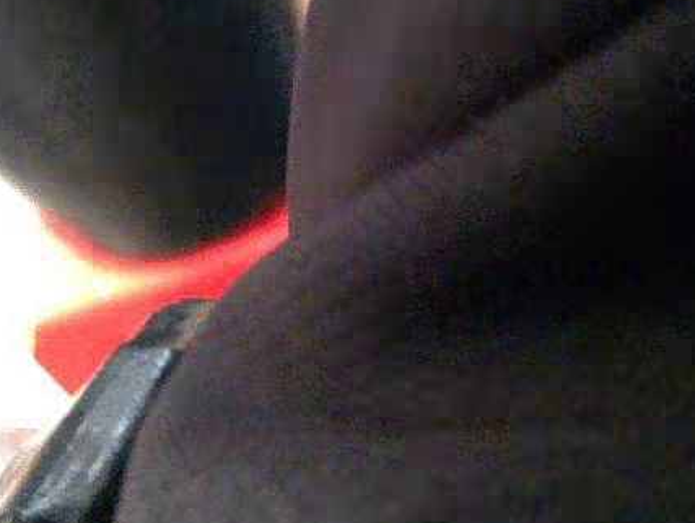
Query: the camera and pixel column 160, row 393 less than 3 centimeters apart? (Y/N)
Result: N
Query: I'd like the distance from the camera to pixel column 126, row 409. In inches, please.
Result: 2.8 inches, roughly.
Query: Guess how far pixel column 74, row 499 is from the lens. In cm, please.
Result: Looks like 6.4 centimeters.
